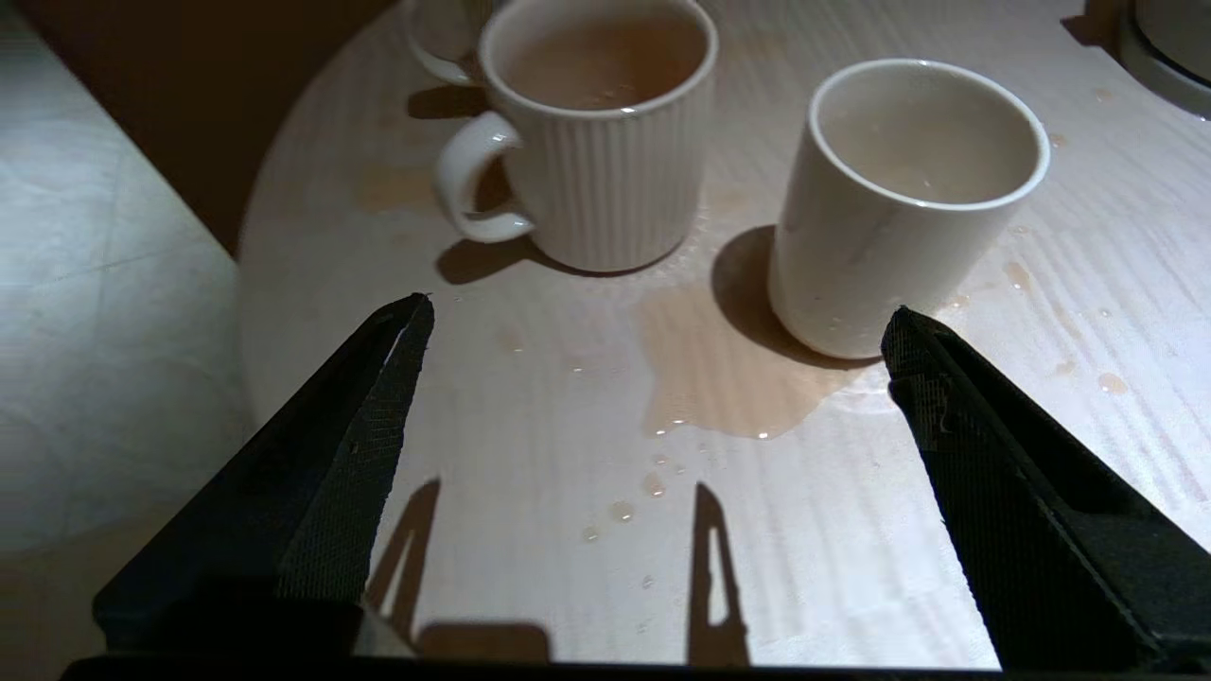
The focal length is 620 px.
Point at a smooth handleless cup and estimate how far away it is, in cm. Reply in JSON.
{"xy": [903, 200], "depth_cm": 19.5}
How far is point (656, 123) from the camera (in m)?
0.239
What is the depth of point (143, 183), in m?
1.295
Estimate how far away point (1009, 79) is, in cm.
37.4
